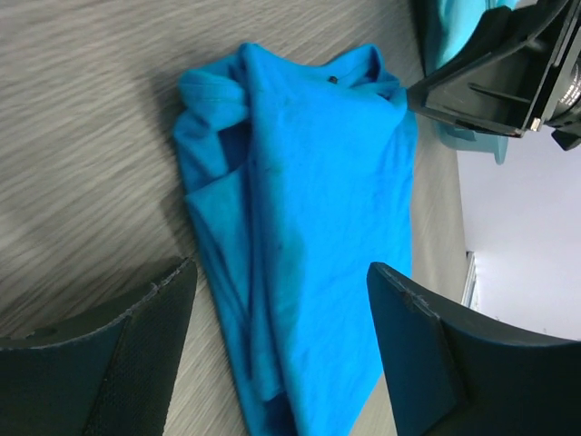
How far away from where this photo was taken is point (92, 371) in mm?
69

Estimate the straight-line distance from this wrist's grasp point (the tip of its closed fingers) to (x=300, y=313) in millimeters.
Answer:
29

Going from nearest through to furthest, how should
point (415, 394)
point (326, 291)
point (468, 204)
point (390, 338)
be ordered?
point (415, 394) → point (390, 338) → point (326, 291) → point (468, 204)

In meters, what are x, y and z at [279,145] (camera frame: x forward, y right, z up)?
(0.142, -0.005, 0.030)

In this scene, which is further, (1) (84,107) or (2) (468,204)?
(2) (468,204)

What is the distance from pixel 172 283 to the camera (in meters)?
0.118

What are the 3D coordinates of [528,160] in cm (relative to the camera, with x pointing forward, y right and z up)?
(62.5, 42.0, 10.6)

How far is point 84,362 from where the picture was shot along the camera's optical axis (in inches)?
2.61

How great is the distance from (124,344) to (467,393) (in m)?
0.075

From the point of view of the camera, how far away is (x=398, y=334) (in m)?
0.109

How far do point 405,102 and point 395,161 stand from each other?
0.046m

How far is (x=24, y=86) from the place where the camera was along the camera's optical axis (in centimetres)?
9.9

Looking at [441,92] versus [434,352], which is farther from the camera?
[441,92]

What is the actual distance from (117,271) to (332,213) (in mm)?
107

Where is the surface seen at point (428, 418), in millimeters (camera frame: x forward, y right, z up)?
(87, 34, -49)

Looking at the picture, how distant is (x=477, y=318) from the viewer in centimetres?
8.4

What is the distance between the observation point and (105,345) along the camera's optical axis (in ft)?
0.242

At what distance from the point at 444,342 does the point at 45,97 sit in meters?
0.126

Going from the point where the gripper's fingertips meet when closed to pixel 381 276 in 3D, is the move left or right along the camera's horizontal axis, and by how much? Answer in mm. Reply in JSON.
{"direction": "right", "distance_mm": 36}

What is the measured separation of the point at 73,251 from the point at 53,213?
13 millimetres

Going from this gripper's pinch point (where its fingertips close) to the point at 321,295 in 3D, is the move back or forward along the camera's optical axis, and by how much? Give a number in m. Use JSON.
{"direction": "forward", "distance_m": 0.035}

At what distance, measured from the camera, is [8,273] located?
0.321 ft

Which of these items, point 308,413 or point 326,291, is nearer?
point 308,413

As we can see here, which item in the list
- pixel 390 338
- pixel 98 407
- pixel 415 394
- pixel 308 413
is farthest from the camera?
pixel 308 413

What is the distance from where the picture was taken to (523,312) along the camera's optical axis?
86.0cm

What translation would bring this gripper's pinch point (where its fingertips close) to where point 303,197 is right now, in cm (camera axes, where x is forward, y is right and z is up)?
(1.1, 0.9, 2.8)

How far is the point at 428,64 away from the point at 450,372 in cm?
42.3
